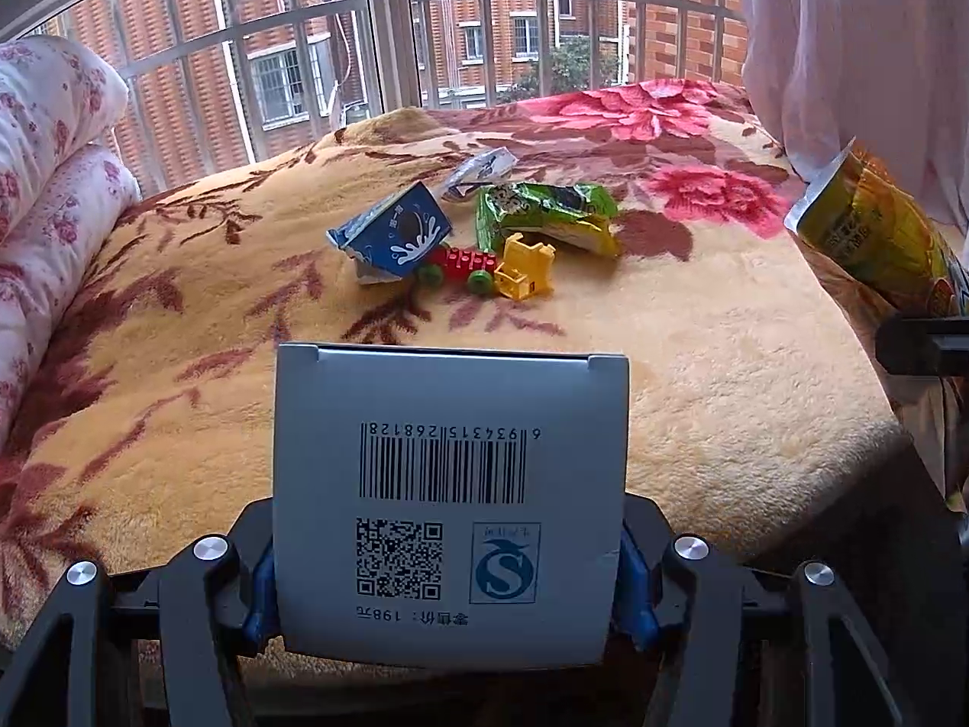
> How wide should I open the fingers to get around the torn blue carton?
About 2.2 inches.
> How far away does the torn blue carton sit from the point where this was shot?
About 13.2 inches.
> From the bed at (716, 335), how far is the green wrapper at (544, 213)?
About 6.9 inches.
> If you measured straight from the torn blue carton at (392, 236) to the grey cardboard box at (450, 504) with a ruler, what would you get?
About 11.2 inches.
